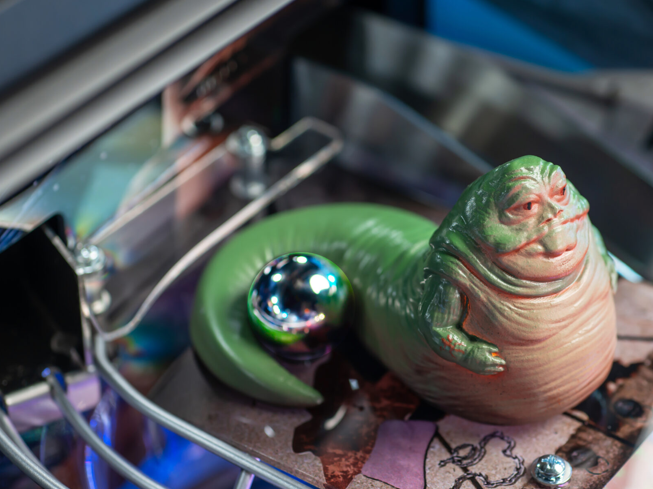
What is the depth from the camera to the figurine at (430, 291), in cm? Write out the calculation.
Opposite edges: (204, 364), (613, 270)
Real span across the view ≈ 10.3 cm
Apparent span = √((613 − 204)² + (364 − 270)²) = 420 px
Focal length ≈ 1730 px
Distance = focal length × real span / apparent span = 1730 × 10.3 / 420 = 42.4 cm
